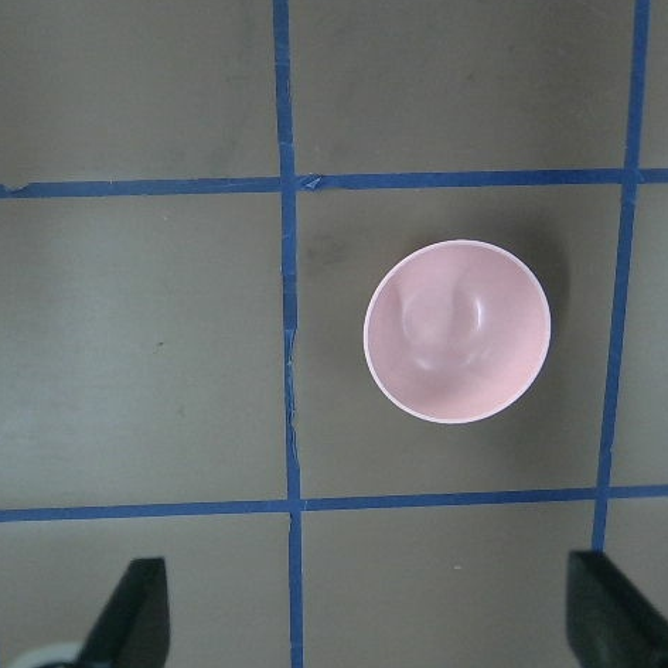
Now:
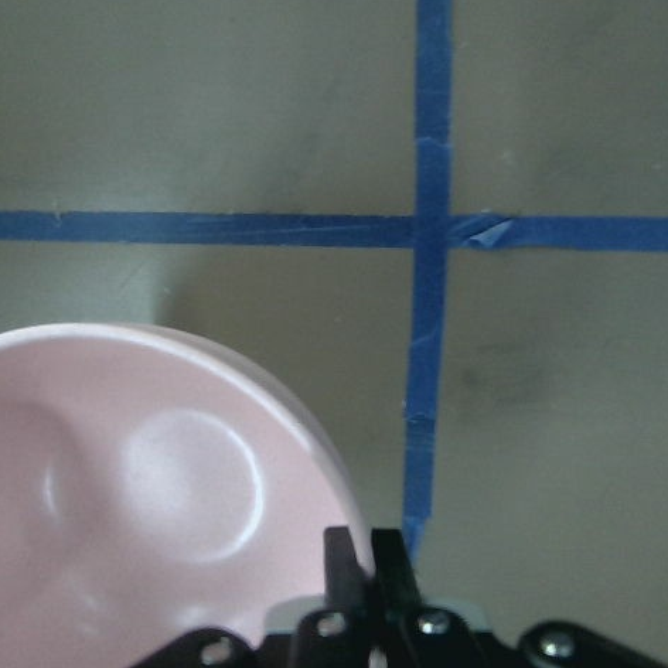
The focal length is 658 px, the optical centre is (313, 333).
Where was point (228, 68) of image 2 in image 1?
[195, 113]
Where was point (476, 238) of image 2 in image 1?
[307, 185]
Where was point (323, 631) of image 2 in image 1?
on the gripper
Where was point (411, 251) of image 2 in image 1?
[279, 193]
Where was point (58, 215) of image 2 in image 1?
[112, 182]
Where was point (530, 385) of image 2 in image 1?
[337, 254]
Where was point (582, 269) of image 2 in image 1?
[353, 198]
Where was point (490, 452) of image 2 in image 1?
[323, 290]
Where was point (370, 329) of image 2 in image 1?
[263, 231]
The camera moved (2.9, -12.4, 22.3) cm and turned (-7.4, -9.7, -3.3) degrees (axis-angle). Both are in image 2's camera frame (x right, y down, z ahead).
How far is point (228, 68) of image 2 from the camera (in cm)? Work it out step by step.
Match in image 1: (195, 113)
Lens distortion: small
With the camera's turn undone = (195, 113) rotated by (7.4, 9.7, 3.3) degrees = (320, 14)
Parallax in x = 320 - 228 = 92 px
Pixels from centre = 320 - 313 = 7 px
Depth = (focal length · move right - pixels from centre · move ahead) / parallax = (658 · 2.9 - 7 · 22.3) / 92 = (1908.2 - 156.1) / 92 = 1752.1 / 92 = 19.0 cm
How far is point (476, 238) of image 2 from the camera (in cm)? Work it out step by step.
Match in image 1: (307, 185)
Lens distortion: small
With the camera's turn undone = (307, 185) rotated by (7.4, 9.7, 3.3) degrees = (433, 93)
Parallax in y = 93 - 238 = -145 px
Pixels from centre = 93 - 333 = -240 px
Depth = (focal length · move down - pixels from centre · move ahead) / parallax = (658 · (-12.4) - (-240) · 22.3) / (-145) = (-8159.2 - (-5352)) / (-145) = -2807.2 / (-145) = 19.4 cm
